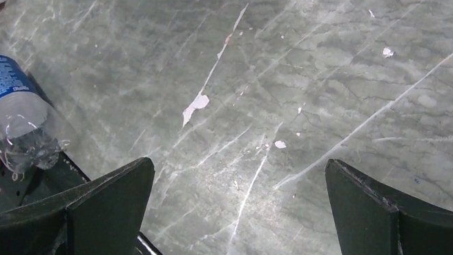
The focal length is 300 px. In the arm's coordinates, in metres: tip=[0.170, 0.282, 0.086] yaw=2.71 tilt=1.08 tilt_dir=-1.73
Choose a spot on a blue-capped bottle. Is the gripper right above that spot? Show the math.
Blue-capped bottle: pixel (31, 134)
Spot straight below the gripper: (289, 168)
Gap right in the picture ≈ -0.250 m
Gap up in the picture ≈ 0.033 m
Picture right, in the arm's axes = (cos(yaw), sin(yaw)) = (cos(2.71), sin(2.71)) = (-0.908, 0.418)
Picture up, in the arm's axes = (-sin(yaw), cos(yaw)) = (-0.418, -0.908)
Move = gap right × picture right + gap up × picture up = -0.250 × (-0.908, 0.418) + 0.033 × (-0.418, -0.908) = (0.213, -0.134) m
New position = tip + move = (0.170, 0.282) + (0.213, -0.134) = (0.383, 0.148) m
Distance to move = √(0.213² + (-0.134)²) = 0.252 m
Lined up (within 0.02 m)? 0.252 ≥ 0.02, so no
